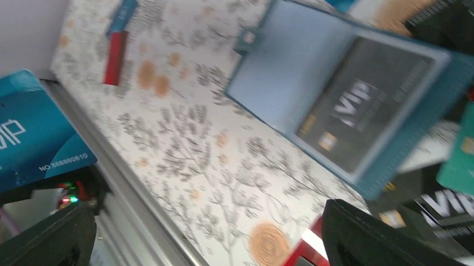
Input: In the camera image, which way does the gripper travel when it goes straight from the blue vip card at (8, 140) over to the black Vip card at (381, 73): right or left?
Output: right
Input: From the camera's view, would pushing the blue vip card at (8, 140) on its right side make it slide toward the black Vip card at (381, 73)?
Output: no
